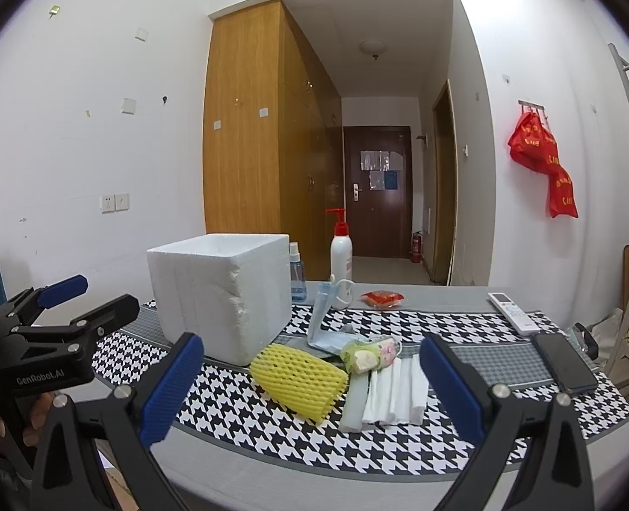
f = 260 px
- What's the range from the camera to the remote control at (512, 311), in meters?
- 0.404 m
- Relative to the camera, is the red-capped pump bottle at (341, 251) farther off than the blue face mask at (332, 341)? True or false?
- True
- Check if point (381, 276) is closer to camera than point (402, 236). True or false?
- True
- Is point (147, 400) less than 0.1 m out from the lens? True or false?
- True
